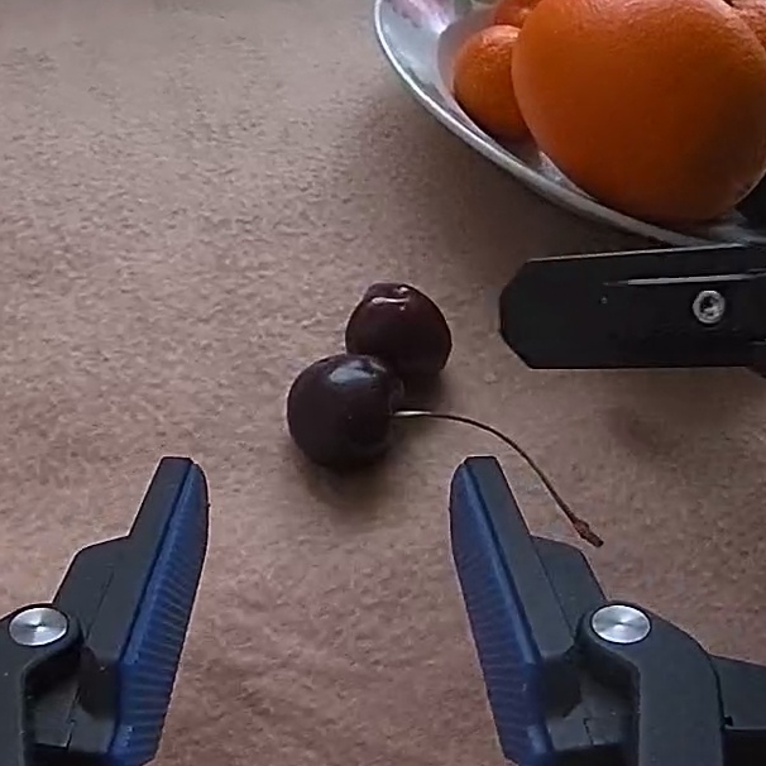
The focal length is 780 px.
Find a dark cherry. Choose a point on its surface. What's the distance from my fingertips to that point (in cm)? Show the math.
Where the fingertips would meet: at (328, 482), depth ≈ 13.1 cm
Dark cherry: at (397, 325), depth ≈ 17.0 cm
Forward = object depth - fingertip depth = 17.0 - 13.1 = 3.9 cm
Right of the fingertips ≈ 1.5 cm
Down from the fingertips ≈ -2.5 cm
Straight-line distance = sqrt(forward^2 + right^2 + down^2) = sqrt(3.9^2 + 1.5^2 + (-2.5)^2) = 4.9 cm
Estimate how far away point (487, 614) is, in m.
0.09
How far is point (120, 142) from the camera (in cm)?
22.7
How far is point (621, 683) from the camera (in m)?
0.07
